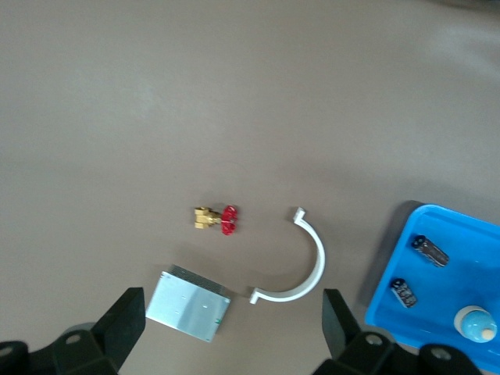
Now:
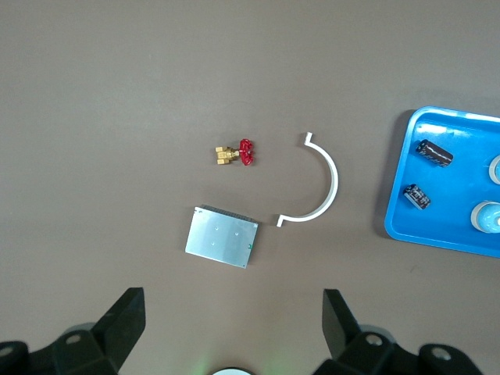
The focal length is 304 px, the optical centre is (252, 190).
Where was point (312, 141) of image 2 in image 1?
[303, 218]
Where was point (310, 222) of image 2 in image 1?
[287, 302]
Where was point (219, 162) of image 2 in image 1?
[197, 225]
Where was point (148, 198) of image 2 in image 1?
[113, 249]
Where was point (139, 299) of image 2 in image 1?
on the gripper
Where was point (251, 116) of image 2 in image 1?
[241, 180]
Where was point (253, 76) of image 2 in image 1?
[250, 136]
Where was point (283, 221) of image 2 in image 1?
[258, 299]
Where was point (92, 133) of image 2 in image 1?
[58, 167]
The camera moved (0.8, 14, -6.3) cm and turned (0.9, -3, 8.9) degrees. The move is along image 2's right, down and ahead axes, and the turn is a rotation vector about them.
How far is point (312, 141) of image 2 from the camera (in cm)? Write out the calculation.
In image 1: (303, 218)
Lens distortion: small
With the camera's turn undone = (303, 218) rotated by (-0.9, 3, -8.9) degrees = (324, 214)
Disparity in y = 214 − 141 = 73 px
Pixels from centre = 214 − 190 = 24 px
Depth = (focal length × move down − pixels from centre × move ahead) / disparity = (304 × 14 − 24 × (-6.3)) / 73 = (4256 − (-151.2)) / 73 = 4407.2 / 73 = 60.4 cm
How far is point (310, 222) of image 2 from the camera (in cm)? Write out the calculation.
In image 1: (287, 302)
Lens distortion: small
With the camera's turn undone = (287, 302) rotated by (-0.9, 3, -8.9) degrees = (321, 300)
Disparity in y = 300 − 222 = 78 px
Pixels from centre = 300 − 190 = 110 px
Depth = (focal length × move down − pixels from centre × move ahead) / disparity = (304 × 14 − 110 × (-6.3)) / 78 = (4256 − (-693)) / 78 = 4949 / 78 = 63.4 cm
